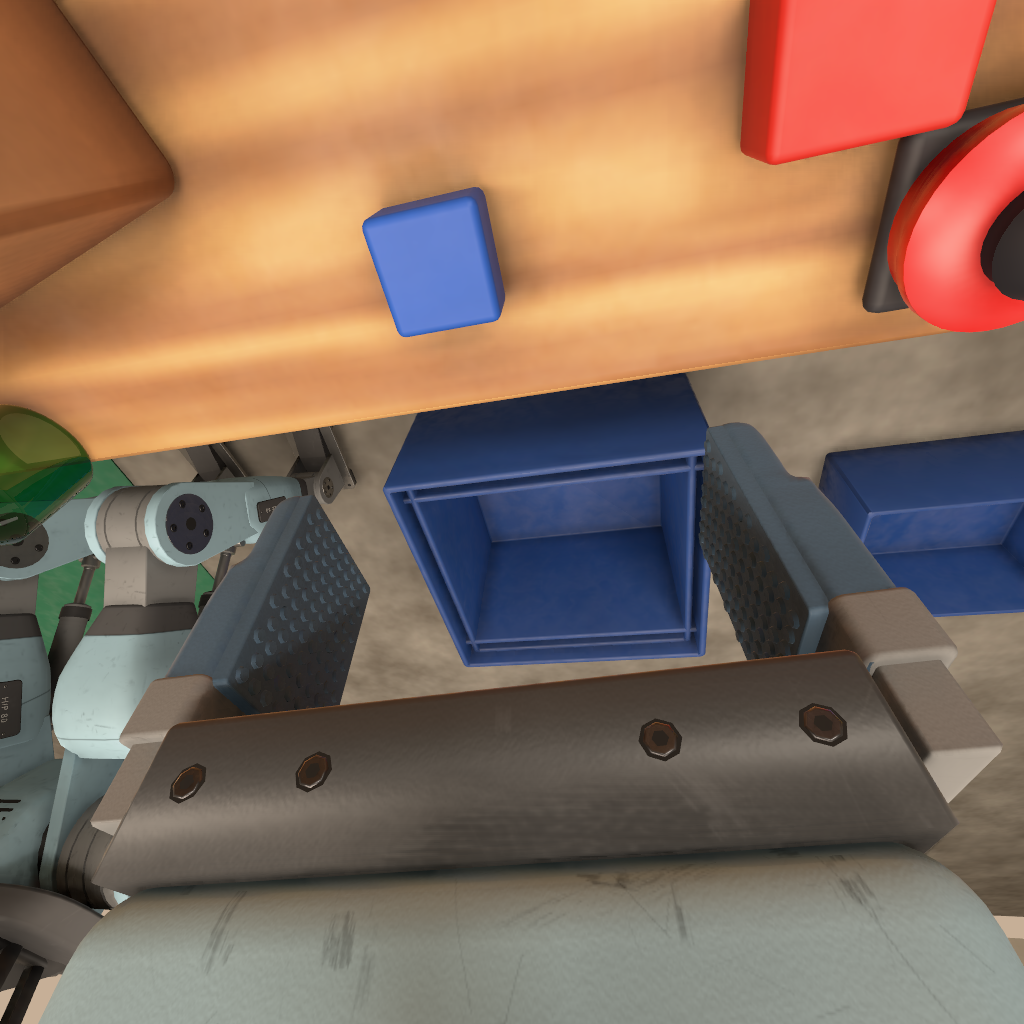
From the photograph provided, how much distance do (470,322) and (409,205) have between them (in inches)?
2.05

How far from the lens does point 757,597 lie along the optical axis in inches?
3.74

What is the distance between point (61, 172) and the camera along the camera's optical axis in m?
0.17

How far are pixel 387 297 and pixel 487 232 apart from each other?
52 mm

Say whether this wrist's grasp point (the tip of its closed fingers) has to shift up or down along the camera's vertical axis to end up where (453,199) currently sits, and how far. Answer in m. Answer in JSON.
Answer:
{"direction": "up", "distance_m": 0.125}

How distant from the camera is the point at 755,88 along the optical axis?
0.576ft

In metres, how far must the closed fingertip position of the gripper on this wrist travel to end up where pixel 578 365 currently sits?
0.16

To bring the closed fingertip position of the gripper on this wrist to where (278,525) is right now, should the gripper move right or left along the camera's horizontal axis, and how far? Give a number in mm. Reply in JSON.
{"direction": "left", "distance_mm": 55}

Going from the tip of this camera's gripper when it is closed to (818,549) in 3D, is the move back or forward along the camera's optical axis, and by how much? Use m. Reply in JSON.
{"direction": "back", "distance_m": 0.051}

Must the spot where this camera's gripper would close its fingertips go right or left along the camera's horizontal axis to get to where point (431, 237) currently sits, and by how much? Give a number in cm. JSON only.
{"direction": "left", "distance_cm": 3.4}

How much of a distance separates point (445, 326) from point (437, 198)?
0.05 meters

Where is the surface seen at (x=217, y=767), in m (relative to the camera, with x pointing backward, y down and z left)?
(-0.067, 0.034, 0.039)

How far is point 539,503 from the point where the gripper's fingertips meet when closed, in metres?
1.19

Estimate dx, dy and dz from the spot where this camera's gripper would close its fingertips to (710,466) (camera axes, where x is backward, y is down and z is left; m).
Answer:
(0.019, -0.012, -0.044)

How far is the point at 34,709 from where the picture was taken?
0.81 m

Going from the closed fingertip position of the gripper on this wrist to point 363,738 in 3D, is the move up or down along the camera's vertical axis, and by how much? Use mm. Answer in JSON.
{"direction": "down", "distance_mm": 28}

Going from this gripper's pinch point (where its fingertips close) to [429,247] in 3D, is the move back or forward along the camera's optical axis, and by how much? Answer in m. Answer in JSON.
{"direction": "forward", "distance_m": 0.076}

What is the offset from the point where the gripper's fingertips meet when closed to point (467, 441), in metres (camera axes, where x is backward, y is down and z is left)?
(-0.783, -0.131, 0.082)

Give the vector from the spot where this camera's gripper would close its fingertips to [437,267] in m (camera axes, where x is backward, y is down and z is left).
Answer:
(-0.080, -0.105, 0.032)

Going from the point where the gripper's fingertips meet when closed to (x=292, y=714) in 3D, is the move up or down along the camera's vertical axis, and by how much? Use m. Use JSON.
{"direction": "down", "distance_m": 0.027}
